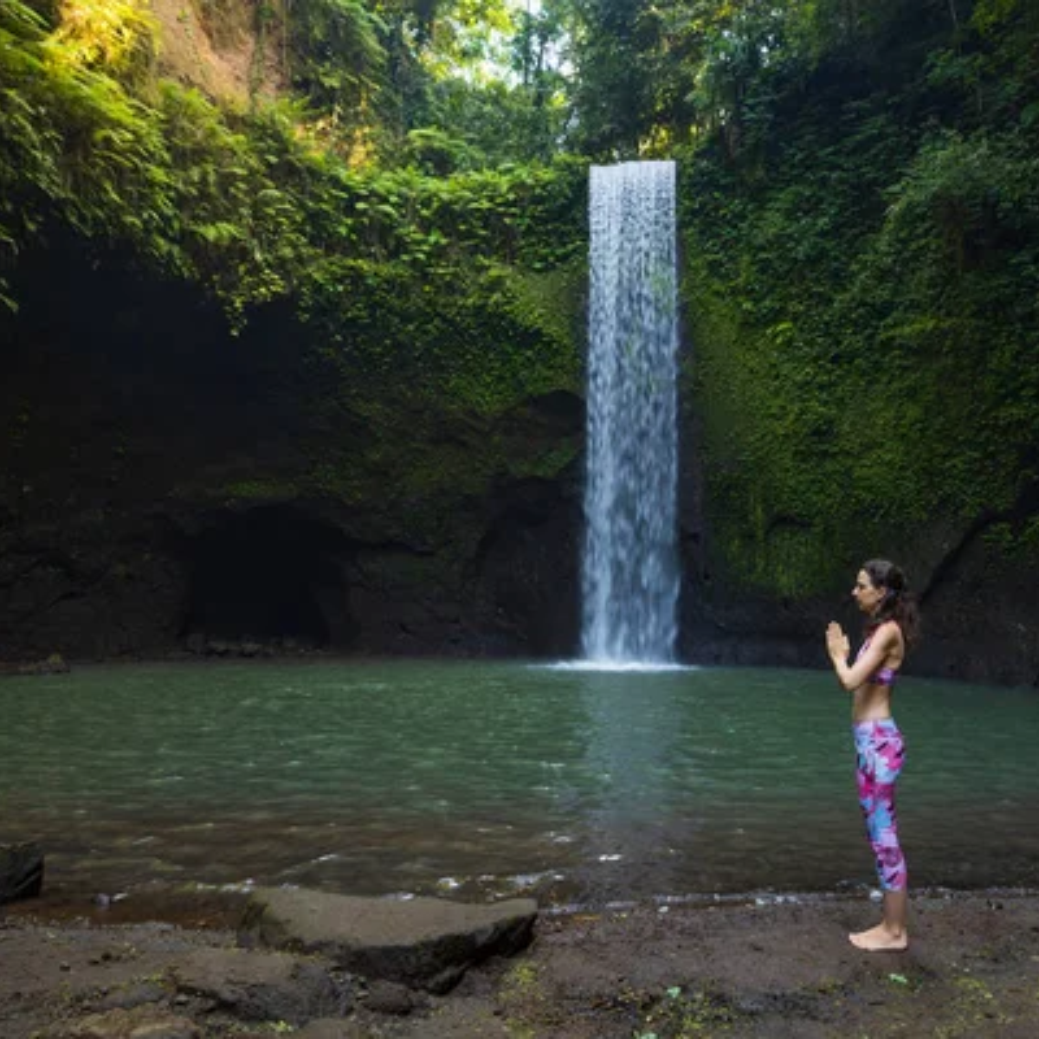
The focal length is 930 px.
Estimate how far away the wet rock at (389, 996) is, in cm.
279.5
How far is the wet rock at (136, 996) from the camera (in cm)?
269.1
